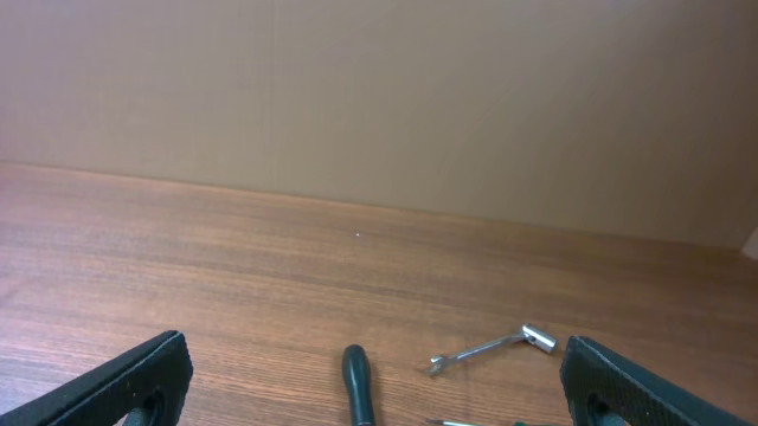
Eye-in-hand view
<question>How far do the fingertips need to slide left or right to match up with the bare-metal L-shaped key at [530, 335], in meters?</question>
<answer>Right 0.150 meters</answer>
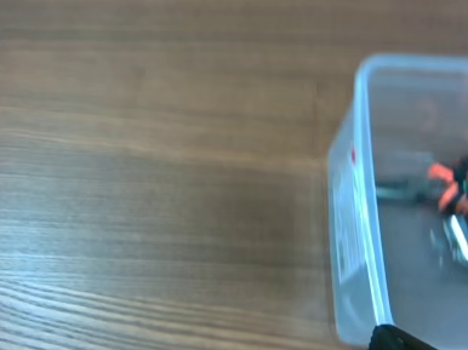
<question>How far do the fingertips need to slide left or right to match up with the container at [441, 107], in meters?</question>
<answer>Right 0.186 meters</answer>
